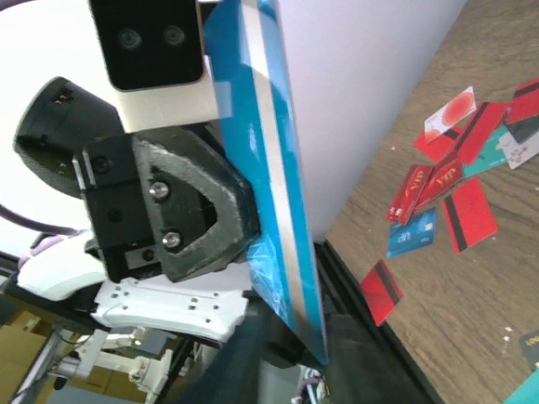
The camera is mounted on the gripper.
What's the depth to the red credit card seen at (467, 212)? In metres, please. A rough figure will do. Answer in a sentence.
The red credit card seen at (467, 212) appears at a camera distance of 0.41 metres.
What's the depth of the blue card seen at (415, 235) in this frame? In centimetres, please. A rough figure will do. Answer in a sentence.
From the viewpoint of this photo, the blue card seen at (415, 235) is 47 centimetres away.
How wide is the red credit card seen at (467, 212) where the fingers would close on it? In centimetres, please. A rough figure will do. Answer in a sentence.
The real-world width of the red credit card seen at (467, 212) is close to 5 centimetres.
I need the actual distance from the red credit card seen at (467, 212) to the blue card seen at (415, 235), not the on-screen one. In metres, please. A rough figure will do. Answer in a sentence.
The distance separating the red credit card seen at (467, 212) and the blue card seen at (415, 235) is roughly 0.08 metres.
